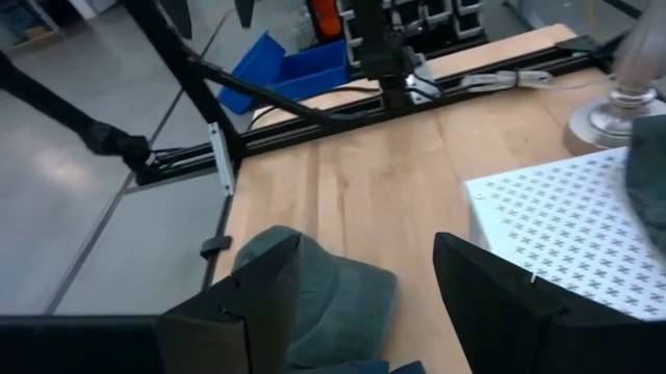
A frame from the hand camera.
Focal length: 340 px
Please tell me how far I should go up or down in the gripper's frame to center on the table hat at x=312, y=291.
20.7 cm down
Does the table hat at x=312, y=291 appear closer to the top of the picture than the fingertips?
no
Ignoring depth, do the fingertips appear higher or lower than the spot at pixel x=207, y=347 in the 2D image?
higher
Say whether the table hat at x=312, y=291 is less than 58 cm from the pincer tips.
yes
